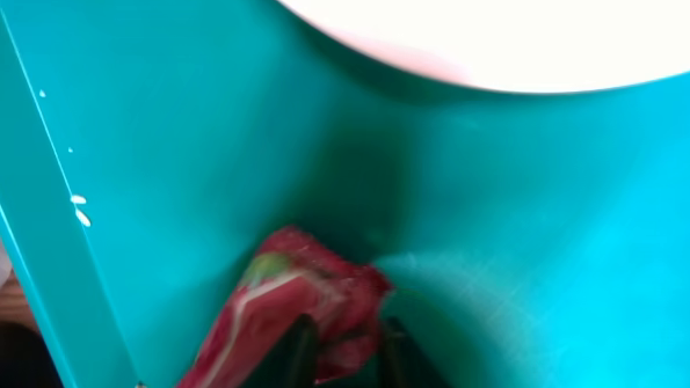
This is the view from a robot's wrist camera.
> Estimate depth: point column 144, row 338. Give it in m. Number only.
0.138
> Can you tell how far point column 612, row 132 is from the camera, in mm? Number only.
102
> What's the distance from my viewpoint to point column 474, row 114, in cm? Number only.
10.5
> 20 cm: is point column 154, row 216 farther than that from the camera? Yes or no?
no
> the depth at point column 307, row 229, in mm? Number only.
120
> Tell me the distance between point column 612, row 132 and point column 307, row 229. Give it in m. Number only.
0.092
